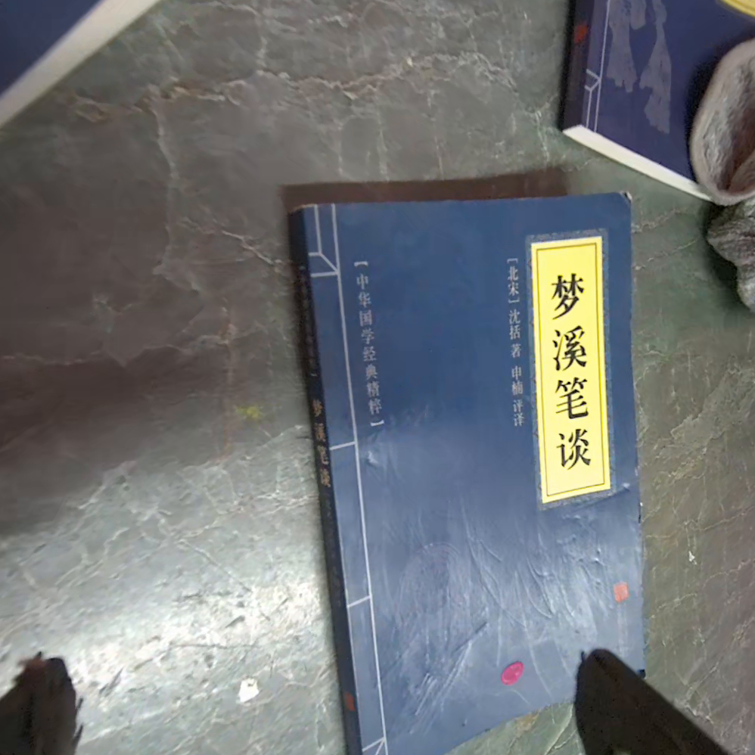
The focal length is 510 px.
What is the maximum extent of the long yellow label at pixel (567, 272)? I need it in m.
Approximately 0.094 meters.

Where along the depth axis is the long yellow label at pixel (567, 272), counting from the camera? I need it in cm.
Approximately 19.2 centimeters.

